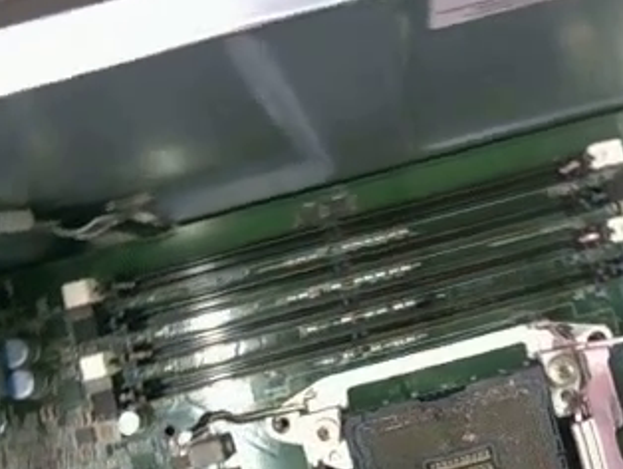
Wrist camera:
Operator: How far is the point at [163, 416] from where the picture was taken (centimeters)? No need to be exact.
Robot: ~23 centimeters
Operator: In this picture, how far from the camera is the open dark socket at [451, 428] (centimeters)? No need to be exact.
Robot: ~22 centimeters
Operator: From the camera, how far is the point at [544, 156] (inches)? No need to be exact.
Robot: ~9 inches
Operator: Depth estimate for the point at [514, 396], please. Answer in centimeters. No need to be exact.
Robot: ~22 centimeters
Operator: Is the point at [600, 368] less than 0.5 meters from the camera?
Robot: yes
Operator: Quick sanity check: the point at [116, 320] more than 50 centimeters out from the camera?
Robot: no
